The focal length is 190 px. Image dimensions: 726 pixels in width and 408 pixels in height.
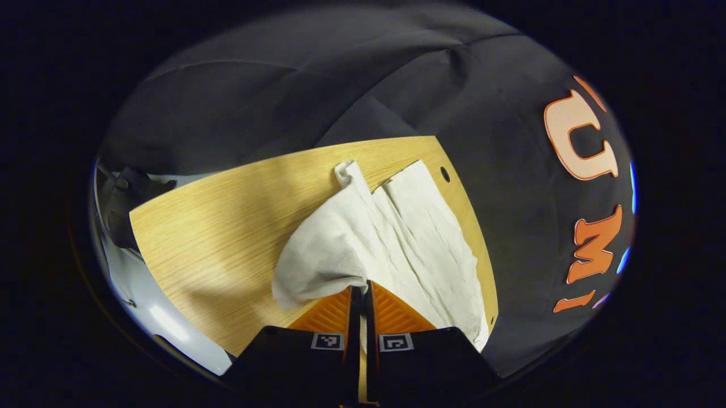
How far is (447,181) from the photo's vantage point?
513 mm

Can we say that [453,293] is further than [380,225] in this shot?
Yes

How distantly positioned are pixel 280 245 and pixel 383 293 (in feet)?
0.33

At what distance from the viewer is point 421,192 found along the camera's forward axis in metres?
0.35

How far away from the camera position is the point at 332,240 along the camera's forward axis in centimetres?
17.3

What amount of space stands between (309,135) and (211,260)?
674mm

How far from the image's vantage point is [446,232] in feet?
1.21

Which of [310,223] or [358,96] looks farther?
[358,96]

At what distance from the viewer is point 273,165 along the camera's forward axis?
17.1cm

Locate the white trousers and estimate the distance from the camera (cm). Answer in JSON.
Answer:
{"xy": [397, 238], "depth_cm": 25.1}

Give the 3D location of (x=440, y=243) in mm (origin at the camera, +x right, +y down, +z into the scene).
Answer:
(157, 83, 335)

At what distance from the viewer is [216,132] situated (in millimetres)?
363

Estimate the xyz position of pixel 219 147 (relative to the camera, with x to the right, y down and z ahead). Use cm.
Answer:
(-47.3, -22.4, 43.1)

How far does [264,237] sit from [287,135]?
1.909ft

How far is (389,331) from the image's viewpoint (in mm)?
69

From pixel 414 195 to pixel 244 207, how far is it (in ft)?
0.92

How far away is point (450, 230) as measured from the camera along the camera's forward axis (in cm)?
38.1

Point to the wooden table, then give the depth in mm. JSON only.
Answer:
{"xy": [215, 226], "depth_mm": 115}

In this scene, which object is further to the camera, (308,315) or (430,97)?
(430,97)
